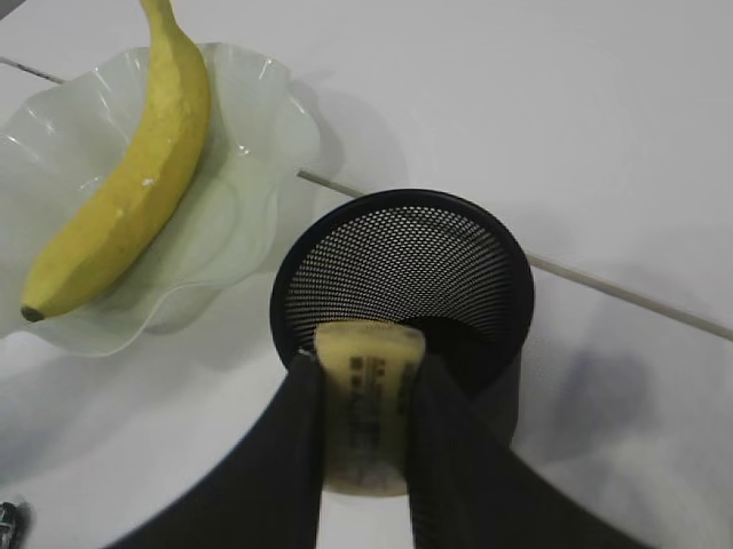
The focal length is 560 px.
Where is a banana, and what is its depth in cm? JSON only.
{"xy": [120, 220], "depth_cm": 31.4}
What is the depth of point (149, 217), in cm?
33.3
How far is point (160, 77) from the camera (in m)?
0.346
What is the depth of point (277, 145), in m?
0.335
